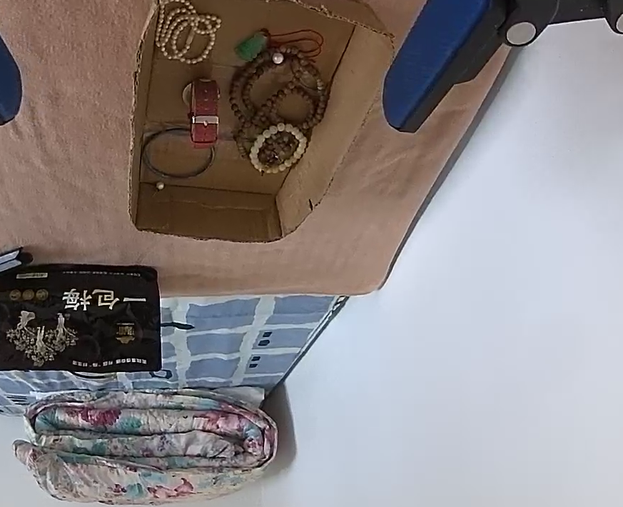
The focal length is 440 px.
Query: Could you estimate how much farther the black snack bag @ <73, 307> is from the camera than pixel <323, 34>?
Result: 0.178 m
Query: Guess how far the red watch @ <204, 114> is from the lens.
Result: 0.316 m
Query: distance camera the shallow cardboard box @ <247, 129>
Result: 0.399 m
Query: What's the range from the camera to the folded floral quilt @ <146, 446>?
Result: 1.058 m
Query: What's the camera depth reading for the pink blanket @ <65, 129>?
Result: 0.353 m
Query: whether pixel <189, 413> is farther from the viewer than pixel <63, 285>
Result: yes
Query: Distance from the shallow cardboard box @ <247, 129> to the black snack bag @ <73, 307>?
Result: 0.330 m
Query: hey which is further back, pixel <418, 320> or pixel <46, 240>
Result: pixel <418, 320>
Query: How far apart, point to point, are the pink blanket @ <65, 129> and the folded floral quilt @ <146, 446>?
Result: 0.980 m
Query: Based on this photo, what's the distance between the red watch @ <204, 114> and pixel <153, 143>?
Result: 0.102 m
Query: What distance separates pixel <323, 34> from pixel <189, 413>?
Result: 1.058 m
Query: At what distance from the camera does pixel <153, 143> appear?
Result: 0.391 m
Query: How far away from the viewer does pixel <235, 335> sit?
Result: 0.878 m
